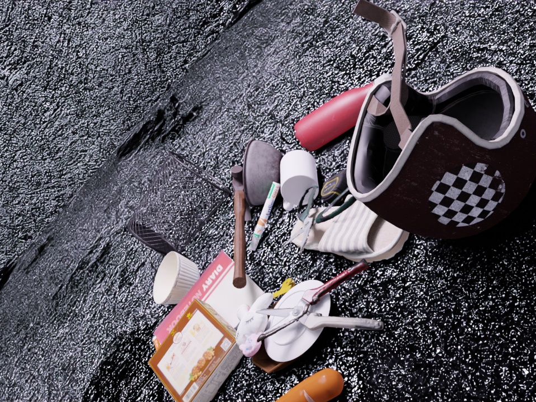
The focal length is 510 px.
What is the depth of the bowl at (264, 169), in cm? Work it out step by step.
Edge pixels: (262, 140), (256, 206)
Physical size parallel to the image plane ≈ 14.1 cm
Size in the image = √((262 - 256)² + (206 - 140)²) = 66 px
Depth = focal length · physical size / size in the image = 510 · 14.1 / 66 = 109.0 cm
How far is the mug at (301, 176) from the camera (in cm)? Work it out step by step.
Edge pixels: (292, 150), (298, 205)
Physical size parallel to the image plane ≈ 11.3 cm
Size in the image = √((298 - 292)² + (205 - 150)²) = 55 px
Depth = focal length · physical size / size in the image = 510 · 11.3 / 55 = 104.8 cm
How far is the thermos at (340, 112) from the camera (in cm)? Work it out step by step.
Edge pixels: (294, 135), (376, 82)
Physical size parallel to the image plane ≈ 20.2 cm
Size in the image = √((376 - 294)² + (135 - 82)²) = 98 px
Depth = focal length · physical size / size in the image = 510 · 20.2 / 98 = 105.1 cm
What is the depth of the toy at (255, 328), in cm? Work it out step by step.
Edge pixels: (264, 293), (249, 357)
Physical size parallel to the image plane ≈ 10.5 cm
Size in the image = √((264 - 249)² + (357 - 293)²) = 66 px
Depth = focal length · physical size / size in the image = 510 · 10.5 / 66 = 81.1 cm
